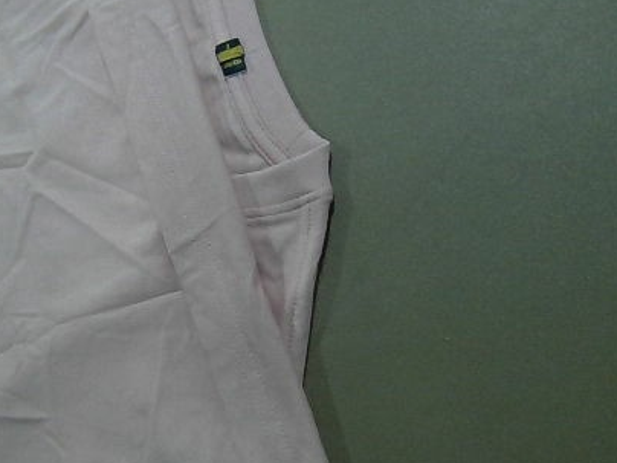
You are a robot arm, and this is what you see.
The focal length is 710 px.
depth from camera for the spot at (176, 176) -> About 309 mm
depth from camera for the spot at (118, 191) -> About 321 mm
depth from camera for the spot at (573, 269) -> About 261 mm
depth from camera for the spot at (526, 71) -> About 284 mm
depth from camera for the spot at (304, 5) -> About 319 mm
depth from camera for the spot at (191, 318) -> About 295 mm
